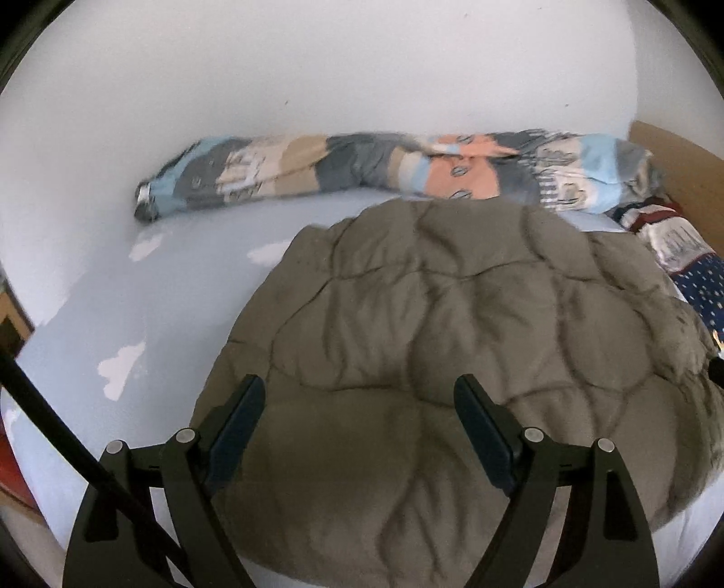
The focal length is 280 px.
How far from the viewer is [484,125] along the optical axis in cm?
86.4

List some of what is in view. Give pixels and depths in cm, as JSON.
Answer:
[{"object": "rolled patchwork blanket", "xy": [385, 167], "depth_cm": 61.8}, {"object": "white wall", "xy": [316, 68], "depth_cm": 80.5}, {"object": "large grey-brown quilted garment", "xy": [452, 326], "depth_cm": 15.8}, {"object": "pale blue sheet", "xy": [149, 289], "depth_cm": 39.7}]

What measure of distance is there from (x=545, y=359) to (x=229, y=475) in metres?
0.160

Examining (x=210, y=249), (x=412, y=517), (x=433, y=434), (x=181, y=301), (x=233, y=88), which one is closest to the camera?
(x=412, y=517)

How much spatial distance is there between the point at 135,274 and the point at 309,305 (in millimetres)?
505

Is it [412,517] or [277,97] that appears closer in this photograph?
[412,517]

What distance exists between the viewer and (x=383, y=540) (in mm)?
90

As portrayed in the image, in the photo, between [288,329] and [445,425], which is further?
[288,329]

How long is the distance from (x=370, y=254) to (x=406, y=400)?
0.383 feet

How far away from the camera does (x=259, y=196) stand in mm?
673

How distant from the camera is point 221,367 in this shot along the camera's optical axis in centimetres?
15.9

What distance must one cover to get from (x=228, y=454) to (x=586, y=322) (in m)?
0.204

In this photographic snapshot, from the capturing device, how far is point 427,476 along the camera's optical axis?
0.353 ft

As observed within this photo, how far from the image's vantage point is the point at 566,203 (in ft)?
1.772

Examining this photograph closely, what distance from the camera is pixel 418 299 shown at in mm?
176

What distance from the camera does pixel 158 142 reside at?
691 mm

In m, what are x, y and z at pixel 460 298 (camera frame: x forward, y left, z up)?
(0.170, -0.064, 0.002)

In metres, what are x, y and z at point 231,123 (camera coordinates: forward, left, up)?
(0.972, 0.583, 0.804)
